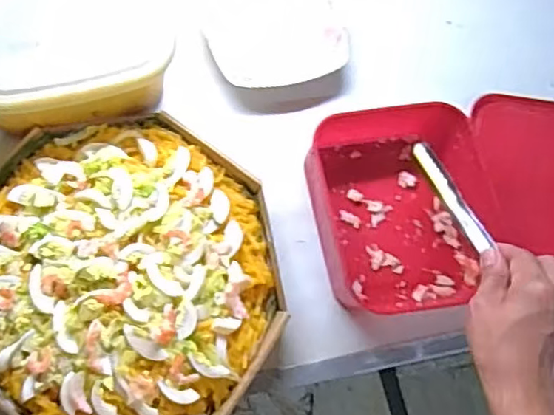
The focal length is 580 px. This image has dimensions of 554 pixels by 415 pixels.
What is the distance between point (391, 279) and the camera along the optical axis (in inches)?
24.85

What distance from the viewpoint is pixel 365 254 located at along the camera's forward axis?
0.633 m

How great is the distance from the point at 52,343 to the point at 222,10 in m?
0.402

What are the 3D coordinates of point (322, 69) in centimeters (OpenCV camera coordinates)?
(4.5, -15.2, 65.2)

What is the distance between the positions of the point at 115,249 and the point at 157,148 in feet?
0.369

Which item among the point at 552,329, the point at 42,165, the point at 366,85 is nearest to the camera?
the point at 552,329

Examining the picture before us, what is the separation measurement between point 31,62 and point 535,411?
48.5 centimetres

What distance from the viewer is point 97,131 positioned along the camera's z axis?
1.847ft

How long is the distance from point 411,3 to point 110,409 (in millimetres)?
569

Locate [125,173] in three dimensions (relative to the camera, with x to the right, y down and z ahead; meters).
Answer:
(-0.147, -0.033, 0.544)

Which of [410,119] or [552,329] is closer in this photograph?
[552,329]

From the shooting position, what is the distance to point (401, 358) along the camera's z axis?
2.046ft

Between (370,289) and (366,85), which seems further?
(366,85)

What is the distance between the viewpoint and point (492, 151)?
0.686 m

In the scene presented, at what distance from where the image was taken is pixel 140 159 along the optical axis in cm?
56.1

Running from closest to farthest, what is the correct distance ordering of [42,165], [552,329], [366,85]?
1. [552,329]
2. [42,165]
3. [366,85]

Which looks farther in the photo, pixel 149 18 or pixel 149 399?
pixel 149 18

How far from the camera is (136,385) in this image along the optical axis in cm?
50.7

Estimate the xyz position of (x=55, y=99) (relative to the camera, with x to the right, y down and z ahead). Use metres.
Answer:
(-0.206, -0.101, 0.507)

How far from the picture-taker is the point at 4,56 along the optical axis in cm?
50.0

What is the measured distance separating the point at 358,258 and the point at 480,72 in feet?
0.874

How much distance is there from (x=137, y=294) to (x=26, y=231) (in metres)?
0.121

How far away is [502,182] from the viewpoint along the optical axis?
67.3 cm
